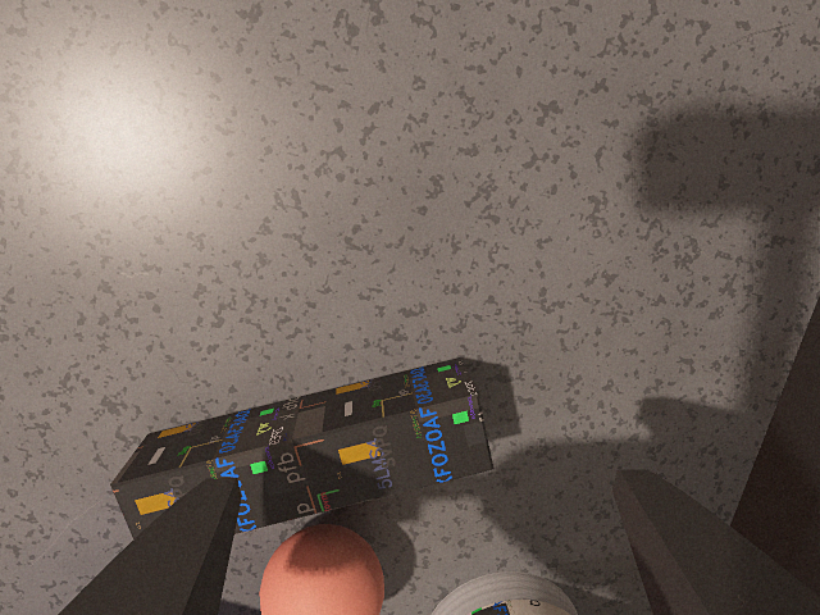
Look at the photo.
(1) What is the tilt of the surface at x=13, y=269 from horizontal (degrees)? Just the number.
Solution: 0
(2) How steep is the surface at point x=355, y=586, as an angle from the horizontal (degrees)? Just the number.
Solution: 51
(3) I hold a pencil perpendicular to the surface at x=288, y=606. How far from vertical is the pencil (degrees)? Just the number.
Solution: 38
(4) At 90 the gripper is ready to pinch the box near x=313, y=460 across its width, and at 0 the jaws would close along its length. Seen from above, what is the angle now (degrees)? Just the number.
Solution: 13
